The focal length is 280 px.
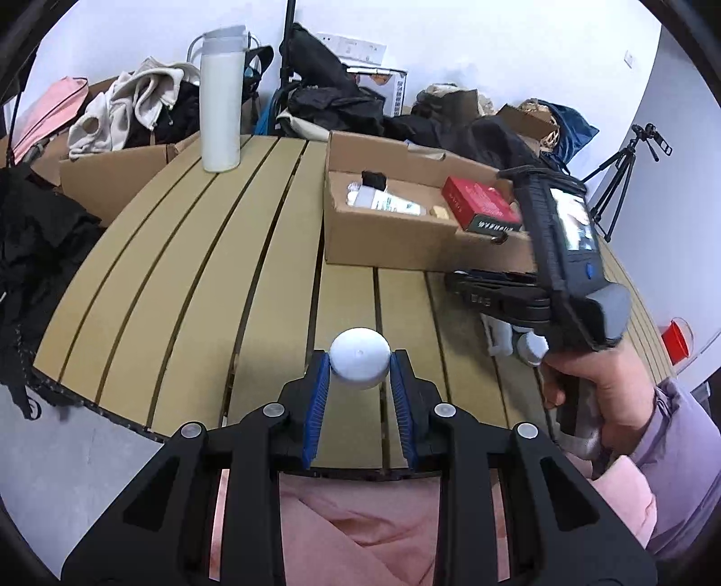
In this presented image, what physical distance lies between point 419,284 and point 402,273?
2.1cm

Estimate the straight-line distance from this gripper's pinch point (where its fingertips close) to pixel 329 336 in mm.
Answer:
100

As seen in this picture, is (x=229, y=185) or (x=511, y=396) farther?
(x=229, y=185)

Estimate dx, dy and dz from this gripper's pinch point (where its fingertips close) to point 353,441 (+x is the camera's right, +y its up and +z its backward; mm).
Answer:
(-3, -74, -45)

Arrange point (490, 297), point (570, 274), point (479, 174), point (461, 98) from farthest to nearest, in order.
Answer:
point (461, 98), point (479, 174), point (490, 297), point (570, 274)

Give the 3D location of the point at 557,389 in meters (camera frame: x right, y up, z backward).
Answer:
(0.151, -0.077, -0.160)

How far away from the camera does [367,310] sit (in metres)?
0.253

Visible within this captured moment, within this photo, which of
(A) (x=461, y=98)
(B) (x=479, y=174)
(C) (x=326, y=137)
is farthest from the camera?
(A) (x=461, y=98)

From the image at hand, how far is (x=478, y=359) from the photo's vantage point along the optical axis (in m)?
0.242

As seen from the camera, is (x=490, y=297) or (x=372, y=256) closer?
(x=490, y=297)

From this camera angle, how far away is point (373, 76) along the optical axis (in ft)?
2.322

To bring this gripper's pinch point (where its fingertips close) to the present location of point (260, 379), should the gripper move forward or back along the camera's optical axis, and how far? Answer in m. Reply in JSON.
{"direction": "forward", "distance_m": 0.060}

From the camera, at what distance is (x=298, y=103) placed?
19.83 inches

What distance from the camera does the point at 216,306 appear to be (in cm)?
22.1

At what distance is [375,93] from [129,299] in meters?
0.894

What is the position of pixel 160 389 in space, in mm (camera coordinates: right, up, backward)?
(-150, -78, -161)

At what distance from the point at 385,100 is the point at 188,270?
84.9cm

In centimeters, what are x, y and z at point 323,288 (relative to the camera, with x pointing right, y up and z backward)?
(-3.2, -0.1, -25.9)

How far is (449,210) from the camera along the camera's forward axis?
0.401 meters

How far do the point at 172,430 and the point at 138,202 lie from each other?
0.312 meters

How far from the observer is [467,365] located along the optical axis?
0.235 m

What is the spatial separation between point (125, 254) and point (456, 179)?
1.551ft

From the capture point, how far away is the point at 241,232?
285 mm

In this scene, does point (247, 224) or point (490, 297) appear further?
point (247, 224)

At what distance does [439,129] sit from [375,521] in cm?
87.4

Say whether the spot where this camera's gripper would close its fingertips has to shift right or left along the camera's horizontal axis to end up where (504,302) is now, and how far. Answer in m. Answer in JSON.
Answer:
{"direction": "right", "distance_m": 0.098}

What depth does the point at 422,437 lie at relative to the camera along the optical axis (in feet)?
0.229
